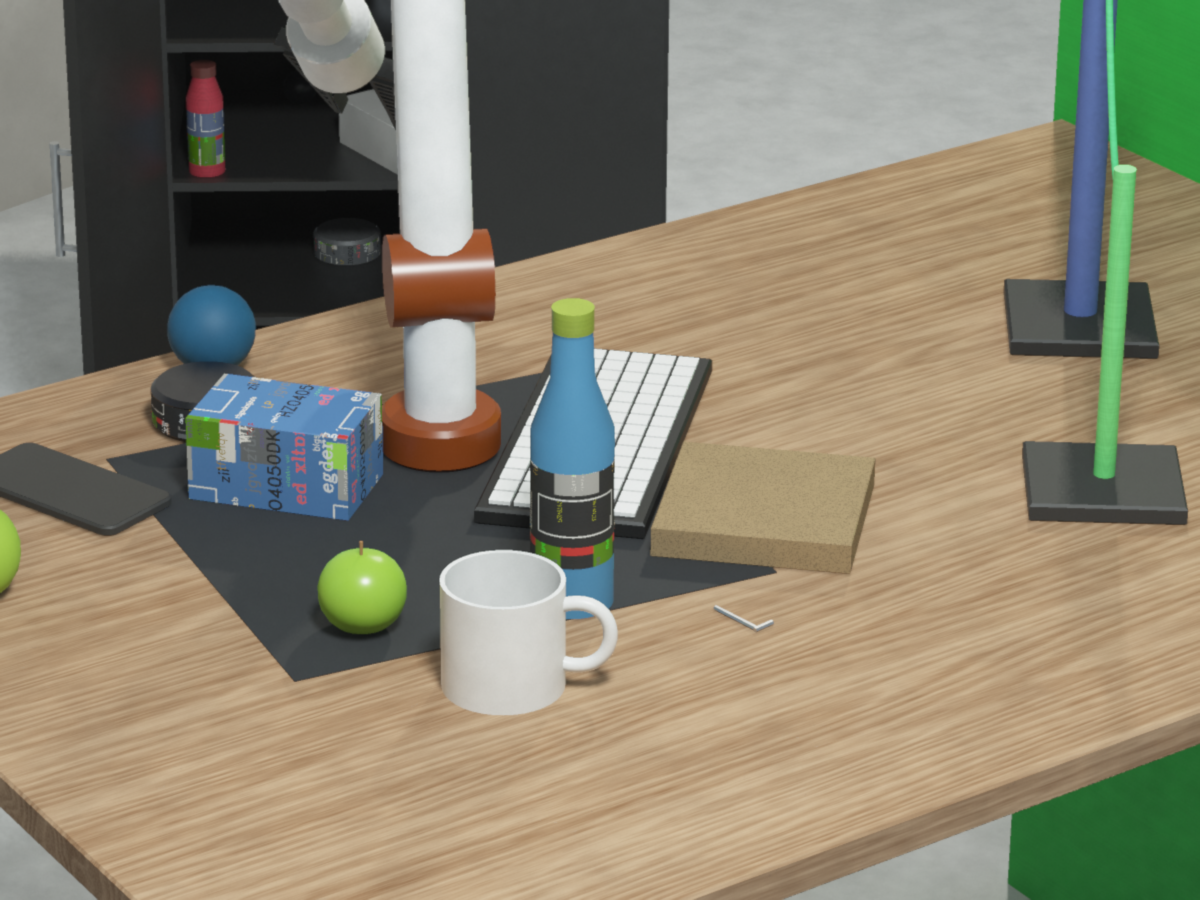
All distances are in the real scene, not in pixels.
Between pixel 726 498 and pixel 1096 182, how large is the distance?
48.6cm

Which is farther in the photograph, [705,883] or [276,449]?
[276,449]

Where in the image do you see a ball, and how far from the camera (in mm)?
(211, 326), 3197 mm

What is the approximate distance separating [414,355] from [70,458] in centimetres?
27.7

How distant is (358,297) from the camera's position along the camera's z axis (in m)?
5.004

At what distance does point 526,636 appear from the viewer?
2.725 m

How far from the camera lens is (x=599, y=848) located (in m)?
2.593

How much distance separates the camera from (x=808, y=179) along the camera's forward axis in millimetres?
5867

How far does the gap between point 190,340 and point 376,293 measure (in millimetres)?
1817

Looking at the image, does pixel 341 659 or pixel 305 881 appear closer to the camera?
pixel 305 881

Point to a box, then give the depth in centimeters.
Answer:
[764, 507], 297.7 centimeters

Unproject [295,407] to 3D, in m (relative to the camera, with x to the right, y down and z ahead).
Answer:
(-0.229, -0.032, 3.023)

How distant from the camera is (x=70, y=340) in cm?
534.1

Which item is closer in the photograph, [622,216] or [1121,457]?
[1121,457]

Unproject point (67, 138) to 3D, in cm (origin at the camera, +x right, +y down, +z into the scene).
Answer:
(-76.9, -45.0, 579.0)

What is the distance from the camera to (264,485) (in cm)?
301.2

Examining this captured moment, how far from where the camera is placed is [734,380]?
323.7cm

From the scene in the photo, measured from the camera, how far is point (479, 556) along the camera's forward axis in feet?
9.131

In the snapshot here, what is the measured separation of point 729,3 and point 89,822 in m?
4.084
